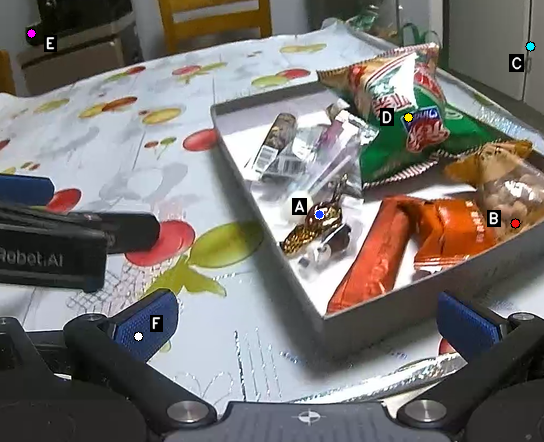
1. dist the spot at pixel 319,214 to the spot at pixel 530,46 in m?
About 2.484 metres.
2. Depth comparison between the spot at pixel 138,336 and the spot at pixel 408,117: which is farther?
The spot at pixel 408,117.
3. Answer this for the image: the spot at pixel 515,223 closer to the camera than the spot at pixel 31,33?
Yes.
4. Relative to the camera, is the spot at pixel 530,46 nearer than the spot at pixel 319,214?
No.
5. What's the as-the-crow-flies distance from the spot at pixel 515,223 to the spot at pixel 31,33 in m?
About 1.591 metres.
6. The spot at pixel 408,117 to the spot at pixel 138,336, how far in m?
About 0.240 metres.
